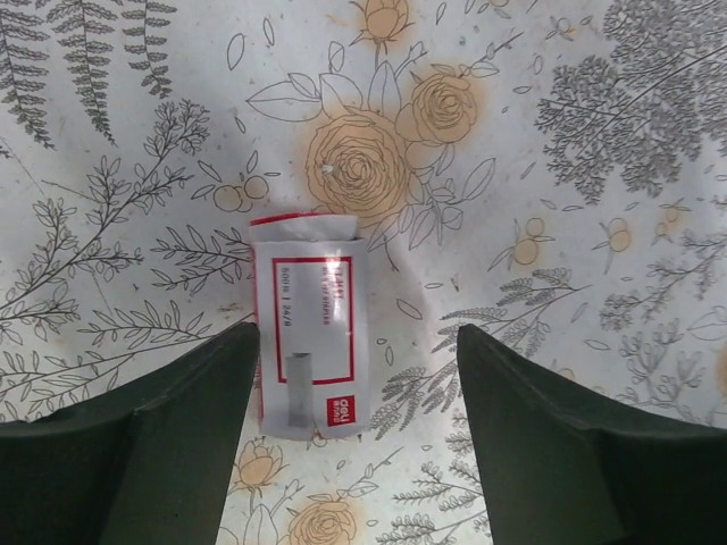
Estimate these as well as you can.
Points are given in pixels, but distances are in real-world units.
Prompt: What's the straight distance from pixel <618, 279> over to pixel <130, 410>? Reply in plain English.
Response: My estimate is 19.6 cm.

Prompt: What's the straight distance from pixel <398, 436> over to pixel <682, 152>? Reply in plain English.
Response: My estimate is 17.8 cm.

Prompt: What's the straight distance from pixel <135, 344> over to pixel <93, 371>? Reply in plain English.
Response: My estimate is 1.6 cm.

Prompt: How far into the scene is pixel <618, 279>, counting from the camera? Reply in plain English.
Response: Its depth is about 19.6 cm.

